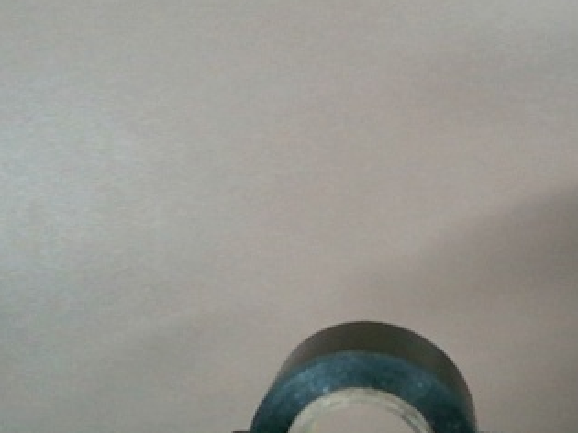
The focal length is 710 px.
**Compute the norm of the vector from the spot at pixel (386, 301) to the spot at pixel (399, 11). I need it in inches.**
5 in.

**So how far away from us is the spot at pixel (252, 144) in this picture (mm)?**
290 mm.

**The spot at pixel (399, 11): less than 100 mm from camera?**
Nope.

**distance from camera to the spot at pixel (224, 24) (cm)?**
28 cm.

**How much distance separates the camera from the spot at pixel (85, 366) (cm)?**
31 cm.

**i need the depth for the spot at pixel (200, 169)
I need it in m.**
0.29 m.

